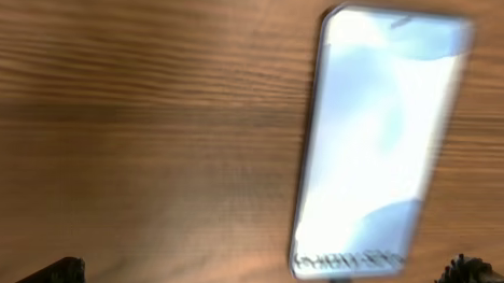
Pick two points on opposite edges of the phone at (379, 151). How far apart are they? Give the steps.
Physical span ≈ 15.6 cm
Endpoints: (362, 275), (399, 11)
Span in pixels = √((399 - 362)² + (275 - 11)²) = 267 px
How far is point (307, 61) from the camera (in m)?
0.177
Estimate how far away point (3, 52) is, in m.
0.155
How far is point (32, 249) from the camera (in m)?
0.191
